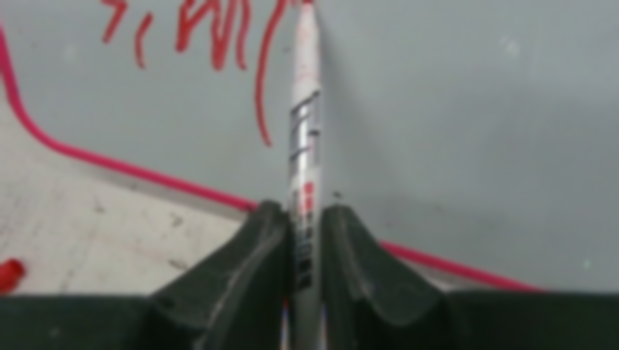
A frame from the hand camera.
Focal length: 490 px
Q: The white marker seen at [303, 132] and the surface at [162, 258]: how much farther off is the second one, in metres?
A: 0.117
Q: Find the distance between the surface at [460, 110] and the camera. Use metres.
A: 0.169
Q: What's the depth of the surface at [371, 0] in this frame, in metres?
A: 0.154
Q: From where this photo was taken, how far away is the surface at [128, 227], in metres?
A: 0.265
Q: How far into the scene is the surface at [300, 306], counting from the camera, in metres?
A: 0.121
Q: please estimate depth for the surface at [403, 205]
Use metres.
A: 0.202
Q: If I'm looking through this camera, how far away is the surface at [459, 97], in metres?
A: 0.167
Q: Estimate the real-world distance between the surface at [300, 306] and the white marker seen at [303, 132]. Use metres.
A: 0.050
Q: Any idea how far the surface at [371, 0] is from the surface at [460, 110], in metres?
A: 0.050
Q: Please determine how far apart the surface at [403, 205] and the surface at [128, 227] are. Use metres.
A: 0.152
